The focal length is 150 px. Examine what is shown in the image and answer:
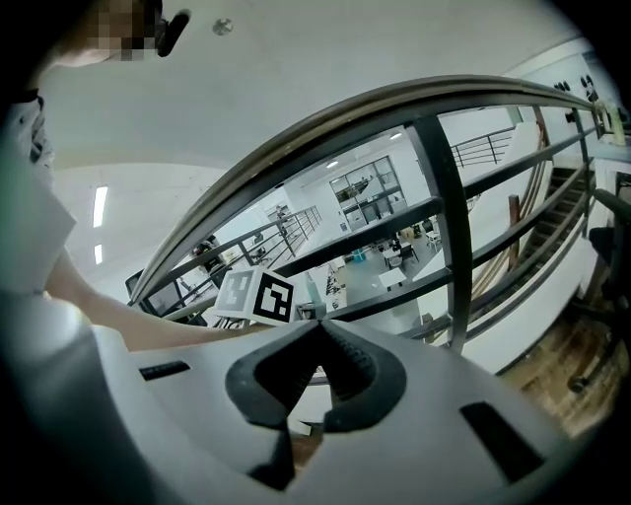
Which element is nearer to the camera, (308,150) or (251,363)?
(251,363)

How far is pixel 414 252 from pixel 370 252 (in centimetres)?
200.1

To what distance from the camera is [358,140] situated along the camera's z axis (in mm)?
214

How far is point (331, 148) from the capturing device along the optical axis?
0.221m

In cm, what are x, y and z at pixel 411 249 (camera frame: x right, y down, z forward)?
(325.2, 3.7, 482.6)

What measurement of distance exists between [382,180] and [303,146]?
6.503 metres

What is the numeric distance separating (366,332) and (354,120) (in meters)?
0.283

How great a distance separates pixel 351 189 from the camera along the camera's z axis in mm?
5885

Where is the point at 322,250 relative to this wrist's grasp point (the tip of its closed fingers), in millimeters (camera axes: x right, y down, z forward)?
(12, -49, 188)

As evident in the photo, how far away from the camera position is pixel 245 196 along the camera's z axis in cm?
26.4

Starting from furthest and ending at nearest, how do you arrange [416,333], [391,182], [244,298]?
[391,182], [416,333], [244,298]

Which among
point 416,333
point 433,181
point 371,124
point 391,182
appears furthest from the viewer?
point 391,182

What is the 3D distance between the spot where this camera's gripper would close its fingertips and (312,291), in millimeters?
199

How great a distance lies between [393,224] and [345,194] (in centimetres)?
618.5

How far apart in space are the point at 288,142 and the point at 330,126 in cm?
7.5

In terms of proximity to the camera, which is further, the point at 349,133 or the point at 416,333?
the point at 416,333

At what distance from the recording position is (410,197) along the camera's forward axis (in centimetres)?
549.7

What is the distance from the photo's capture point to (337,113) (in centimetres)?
19.3

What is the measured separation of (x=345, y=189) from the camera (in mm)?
5921

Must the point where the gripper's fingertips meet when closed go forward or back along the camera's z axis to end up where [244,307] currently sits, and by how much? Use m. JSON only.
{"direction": "forward", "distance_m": 0.044}

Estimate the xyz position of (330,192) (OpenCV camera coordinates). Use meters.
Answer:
(0.442, -2.322, 6.033)

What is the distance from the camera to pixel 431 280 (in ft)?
0.981

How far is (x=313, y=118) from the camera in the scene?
201 mm

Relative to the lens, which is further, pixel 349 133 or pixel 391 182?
pixel 391 182

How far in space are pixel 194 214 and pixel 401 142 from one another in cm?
719.3

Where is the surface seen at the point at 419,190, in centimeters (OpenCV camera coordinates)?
(415.6, -239.8, 535.1)

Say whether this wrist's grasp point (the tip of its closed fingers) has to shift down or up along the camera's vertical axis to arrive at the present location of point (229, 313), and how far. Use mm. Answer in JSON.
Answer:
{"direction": "down", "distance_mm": 26}
